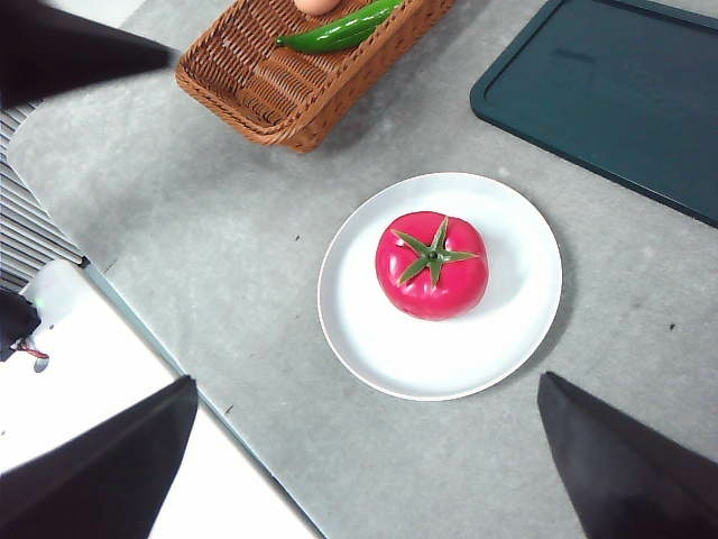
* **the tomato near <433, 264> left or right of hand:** Right
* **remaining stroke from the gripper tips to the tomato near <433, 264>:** 209 millimetres
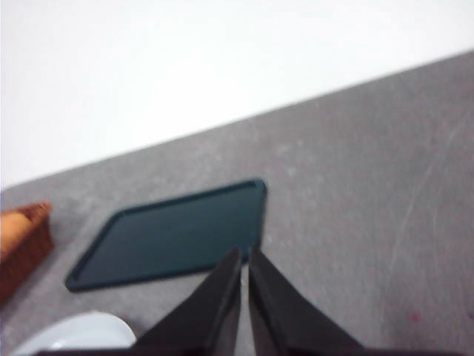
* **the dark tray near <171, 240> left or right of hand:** Left
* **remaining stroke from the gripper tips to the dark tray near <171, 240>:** 275 millimetres
